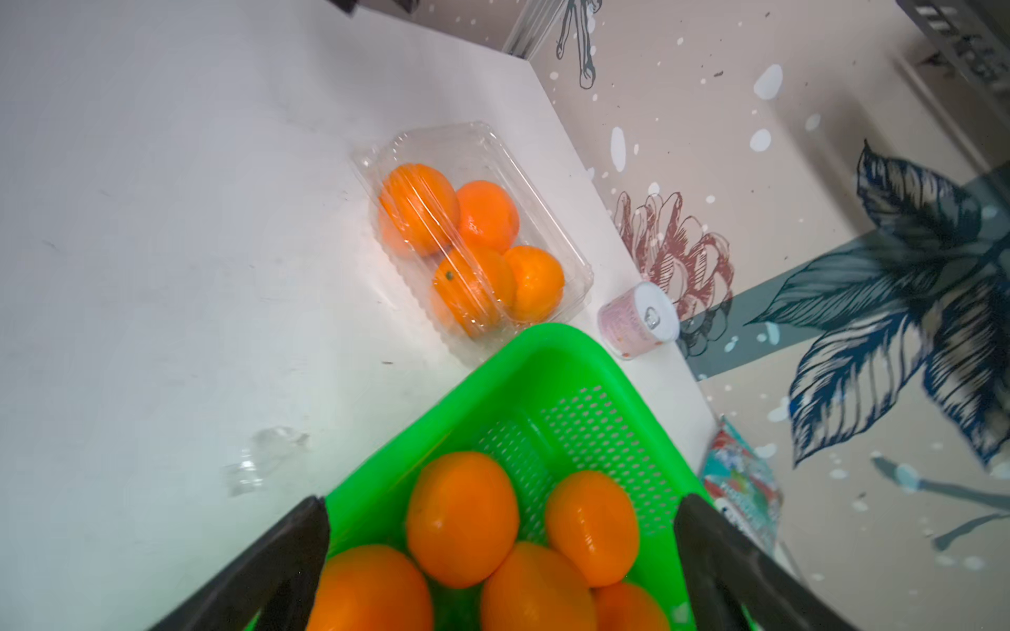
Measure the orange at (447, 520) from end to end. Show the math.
Actual size ≈ 7.3 cm
Edges: (406, 520), (518, 520)
Size in pixels = 518 − 406 = 112 px
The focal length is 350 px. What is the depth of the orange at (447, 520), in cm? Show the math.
Depth = focal length × actual size / size in pixels = 350 × 7.3 / 112 = 22.8 cm
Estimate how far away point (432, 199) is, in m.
0.295
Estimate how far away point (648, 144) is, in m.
0.550
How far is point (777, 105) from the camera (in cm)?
43.2
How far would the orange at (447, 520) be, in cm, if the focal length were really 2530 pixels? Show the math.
Depth = focal length × actual size / size in pixels = 2530 × 7.3 / 112 = 164.9 cm
